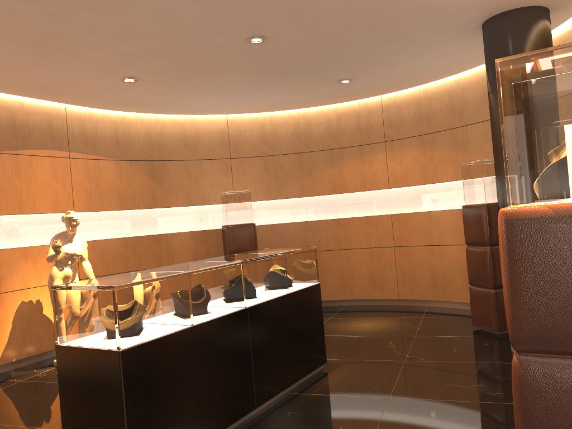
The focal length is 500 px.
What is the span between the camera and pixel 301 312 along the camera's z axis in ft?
15.1

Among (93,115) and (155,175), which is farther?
(155,175)

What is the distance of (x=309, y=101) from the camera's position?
7719 millimetres

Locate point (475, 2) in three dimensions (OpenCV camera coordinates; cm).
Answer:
(170, -190, 444)

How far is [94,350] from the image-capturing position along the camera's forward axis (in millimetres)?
2942

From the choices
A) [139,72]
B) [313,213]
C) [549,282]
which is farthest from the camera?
[313,213]

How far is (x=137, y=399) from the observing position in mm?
2906

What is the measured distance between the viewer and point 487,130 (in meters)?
6.61

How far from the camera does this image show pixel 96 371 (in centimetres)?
294

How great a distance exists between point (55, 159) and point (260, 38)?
3.45m

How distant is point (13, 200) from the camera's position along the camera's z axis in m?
6.05

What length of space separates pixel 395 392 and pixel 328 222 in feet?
14.2

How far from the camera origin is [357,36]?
5.04 meters

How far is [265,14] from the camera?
14.2 feet

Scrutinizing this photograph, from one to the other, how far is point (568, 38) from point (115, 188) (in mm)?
6055

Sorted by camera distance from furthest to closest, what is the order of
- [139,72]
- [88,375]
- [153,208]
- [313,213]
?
[313,213] → [153,208] → [139,72] → [88,375]

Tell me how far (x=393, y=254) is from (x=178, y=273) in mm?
5135

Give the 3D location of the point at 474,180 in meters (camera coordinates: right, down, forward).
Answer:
(2.21, -0.40, 5.81)

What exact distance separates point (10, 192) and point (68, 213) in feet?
2.71

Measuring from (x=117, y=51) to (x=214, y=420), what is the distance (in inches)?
140

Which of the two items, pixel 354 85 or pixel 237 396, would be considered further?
pixel 354 85

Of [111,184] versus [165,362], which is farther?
[111,184]

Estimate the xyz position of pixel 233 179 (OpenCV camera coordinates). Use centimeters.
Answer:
(-88, -58, 824)
